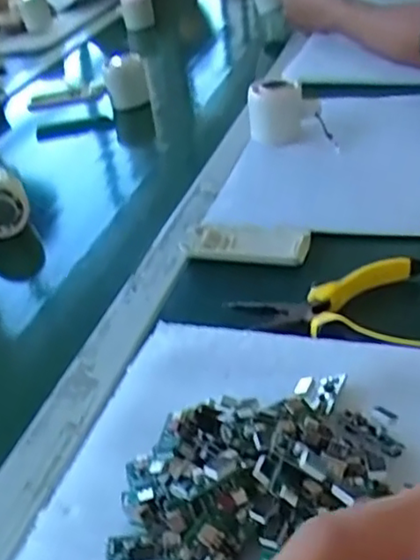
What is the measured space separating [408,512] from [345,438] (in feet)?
0.47

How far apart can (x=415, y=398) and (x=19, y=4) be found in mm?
1246

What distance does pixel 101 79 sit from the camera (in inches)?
35.37

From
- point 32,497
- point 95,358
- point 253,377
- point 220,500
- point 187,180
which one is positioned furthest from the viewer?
point 187,180

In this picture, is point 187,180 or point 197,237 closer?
point 197,237

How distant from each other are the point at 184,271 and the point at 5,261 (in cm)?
23.9

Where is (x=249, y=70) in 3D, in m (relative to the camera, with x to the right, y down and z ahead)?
(0.070, -0.371, 1.203)

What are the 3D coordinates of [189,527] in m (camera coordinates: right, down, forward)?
(-0.009, 0.111, 0.272)

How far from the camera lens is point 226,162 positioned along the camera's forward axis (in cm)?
78.3

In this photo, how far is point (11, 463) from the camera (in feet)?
1.25

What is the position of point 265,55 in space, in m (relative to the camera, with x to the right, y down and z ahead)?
(0.095, -0.385, 1.163)

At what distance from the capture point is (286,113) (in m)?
0.73

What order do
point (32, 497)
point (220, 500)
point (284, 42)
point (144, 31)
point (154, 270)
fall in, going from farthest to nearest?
point (144, 31), point (284, 42), point (154, 270), point (32, 497), point (220, 500)

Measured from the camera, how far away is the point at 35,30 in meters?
1.35

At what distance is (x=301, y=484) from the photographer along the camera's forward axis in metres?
0.28

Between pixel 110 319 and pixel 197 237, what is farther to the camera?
pixel 197 237

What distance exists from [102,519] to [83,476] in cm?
3.3

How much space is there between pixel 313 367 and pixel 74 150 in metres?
1.26

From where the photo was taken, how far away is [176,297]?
20.57 inches

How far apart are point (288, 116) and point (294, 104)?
0.02 meters

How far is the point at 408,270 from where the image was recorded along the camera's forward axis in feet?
1.58

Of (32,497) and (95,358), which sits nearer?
(32,497)

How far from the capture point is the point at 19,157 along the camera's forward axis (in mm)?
1578
